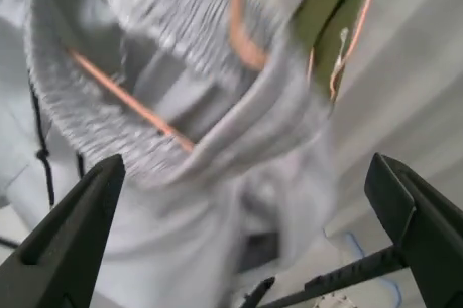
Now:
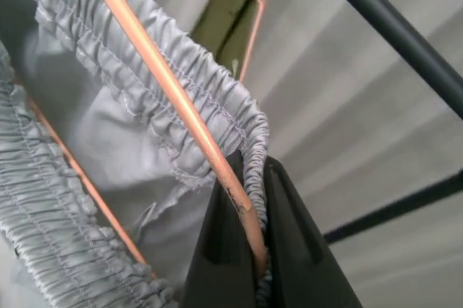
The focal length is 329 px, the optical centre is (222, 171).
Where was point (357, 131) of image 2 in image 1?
[448, 123]
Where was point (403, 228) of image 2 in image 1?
out of view
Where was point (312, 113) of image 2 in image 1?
[393, 107]
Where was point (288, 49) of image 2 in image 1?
[366, 43]
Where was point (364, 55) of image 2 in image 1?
[457, 39]
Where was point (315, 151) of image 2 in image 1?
[397, 149]
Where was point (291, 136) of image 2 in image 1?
[368, 134]
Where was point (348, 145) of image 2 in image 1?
[437, 140]
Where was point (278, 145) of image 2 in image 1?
[355, 145]
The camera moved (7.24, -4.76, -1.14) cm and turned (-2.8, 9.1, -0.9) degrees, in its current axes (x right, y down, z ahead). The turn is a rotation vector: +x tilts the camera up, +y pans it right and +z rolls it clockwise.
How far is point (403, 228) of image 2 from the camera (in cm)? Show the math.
Match in image 1: out of view, so can't triangulate
Estimated depth: about 111.4 cm
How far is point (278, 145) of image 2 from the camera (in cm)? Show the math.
Match in image 1: (355, 145)
Lens distortion: small
Without the rotation = (355, 145) rotated by (2.8, -9.1, 0.9) degrees = (298, 132)
Shift in x = 298 - 278 = 20 px
Pixels from centre = 298 - 222 = 76 px
Depth = (focal length * move right - pixels from centre * move ahead) / shift = (329 * 7.24 - 76 * (-1.14)) / 20 = (2381.96 - (-86.64)) / 20 = 2468.6 / 20 = 123.4 cm
